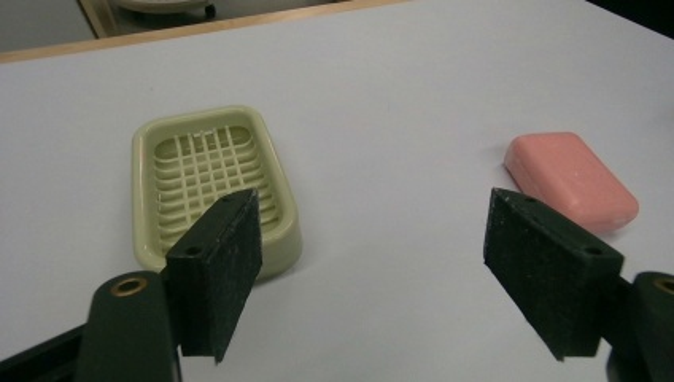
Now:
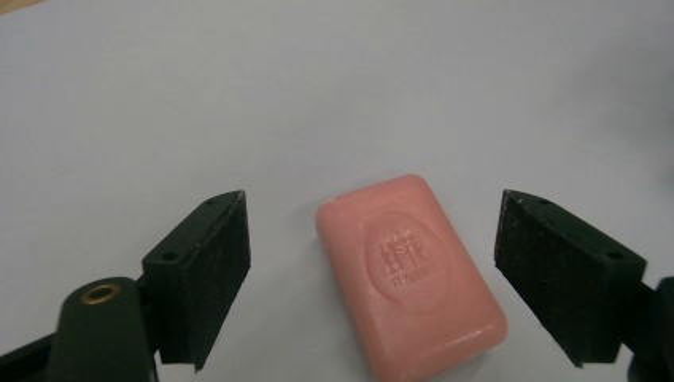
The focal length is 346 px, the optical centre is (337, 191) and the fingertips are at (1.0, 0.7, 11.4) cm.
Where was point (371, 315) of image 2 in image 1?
[559, 187]
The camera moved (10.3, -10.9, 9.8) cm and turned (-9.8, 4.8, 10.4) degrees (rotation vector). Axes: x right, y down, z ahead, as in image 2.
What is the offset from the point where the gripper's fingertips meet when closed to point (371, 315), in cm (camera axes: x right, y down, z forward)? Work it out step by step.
Match in image 1: (559, 187)
Lens distortion: small
Without the rotation = (559, 187) rotated by (9.8, -4.8, -10.4) degrees = (516, 92)
Parallax in y = 92 - 315 = -223 px
Pixels from centre = 92 - 191 = -99 px
Depth = (focal length × move down - pixels from centre × move ahead) / parallax = (346 × (-10.9) - (-99) × 9.8) / (-223) = (-3771.4 - (-970.2)) / (-223) = -2801.2 / (-223) = 12.6 cm
Right of the camera = (x - centre x) × depth / focal length = (371 - 337) × 12.6 / 346 = 1.2 cm
Down from the camera = (y - centre y) × depth / focal length = (315 - 191) × 12.6 / 346 = 4.5 cm
Offset = (right, down, depth) - fingertips = (1.2, 4.5, 12.6) - (1.0, 0.7, 11.4) = (0.2, 3.8, 1.2) cm
Between the fingers? no
